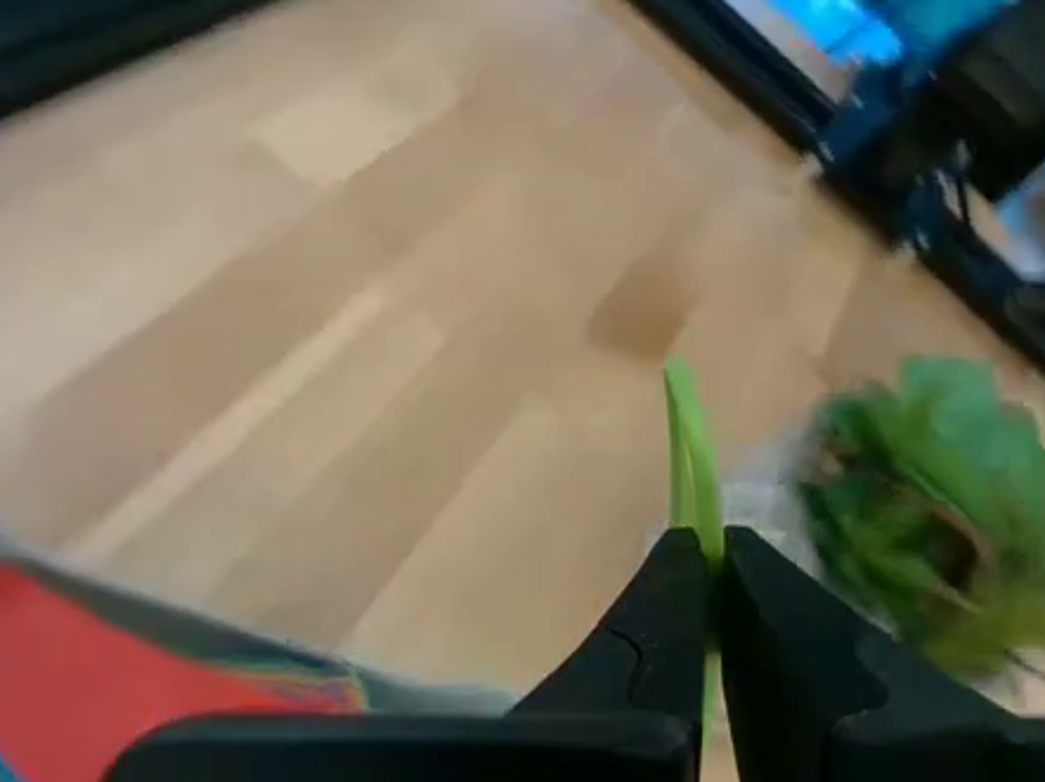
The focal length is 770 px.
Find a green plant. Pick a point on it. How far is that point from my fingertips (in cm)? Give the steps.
Where the fingertips would meet: at (703, 556), depth ≈ 11.0 cm
Green plant: at (949, 546), depth ≈ 26.4 cm
Ahead = object depth - fingertip depth = 26.4 - 11.0 = 15.4 cm
Right of the fingertips ≈ 10.0 cm
Down from the fingertips ≈ 2.4 cm
Distance = sqrt(ahead^2 + right^2 + down^2) = sqrt(15.4^2 + 10.0^2 + 2.4^2) = 18.5 cm
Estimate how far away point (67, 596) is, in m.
0.207
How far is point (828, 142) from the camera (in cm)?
61.6
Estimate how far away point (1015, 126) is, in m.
0.529
